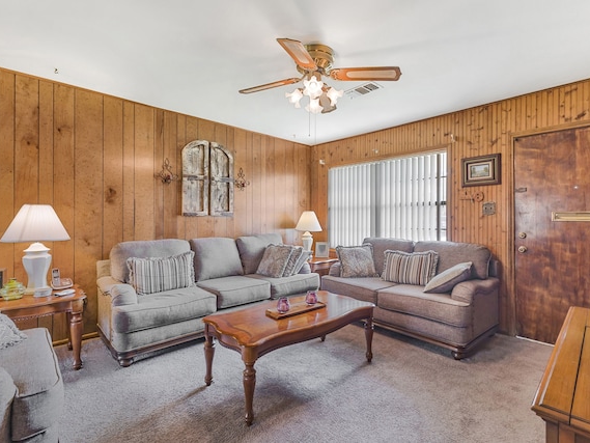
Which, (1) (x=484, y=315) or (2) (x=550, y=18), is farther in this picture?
(1) (x=484, y=315)

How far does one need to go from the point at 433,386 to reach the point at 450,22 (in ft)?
8.37

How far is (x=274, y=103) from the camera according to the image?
358 cm

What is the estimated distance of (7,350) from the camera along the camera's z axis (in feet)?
6.07

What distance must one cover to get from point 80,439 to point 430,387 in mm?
2253

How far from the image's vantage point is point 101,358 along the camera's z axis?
9.22 ft

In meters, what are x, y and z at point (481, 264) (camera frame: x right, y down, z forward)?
(1.98, 0.45, 3.29)

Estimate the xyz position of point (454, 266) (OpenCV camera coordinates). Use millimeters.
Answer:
(1732, 484, 3365)

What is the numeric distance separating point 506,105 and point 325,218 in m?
2.95

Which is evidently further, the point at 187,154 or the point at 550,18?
the point at 187,154

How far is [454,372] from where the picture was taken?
250cm

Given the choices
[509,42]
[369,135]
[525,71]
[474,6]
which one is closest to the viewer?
[474,6]

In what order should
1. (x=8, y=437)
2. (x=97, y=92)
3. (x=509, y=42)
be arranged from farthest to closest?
(x=97, y=92) → (x=509, y=42) → (x=8, y=437)

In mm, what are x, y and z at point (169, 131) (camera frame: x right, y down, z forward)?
(-1522, -1096, 3869)

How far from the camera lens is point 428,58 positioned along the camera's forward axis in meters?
2.54

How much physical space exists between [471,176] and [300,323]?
275 centimetres

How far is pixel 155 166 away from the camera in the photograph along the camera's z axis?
3.77 meters

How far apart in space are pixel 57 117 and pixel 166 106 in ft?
3.46

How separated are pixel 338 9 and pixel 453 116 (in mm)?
2461

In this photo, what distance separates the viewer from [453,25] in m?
2.10

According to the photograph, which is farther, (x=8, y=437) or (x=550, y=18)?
(x=550, y=18)

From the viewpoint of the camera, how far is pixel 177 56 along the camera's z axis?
257 centimetres

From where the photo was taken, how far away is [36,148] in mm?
3024
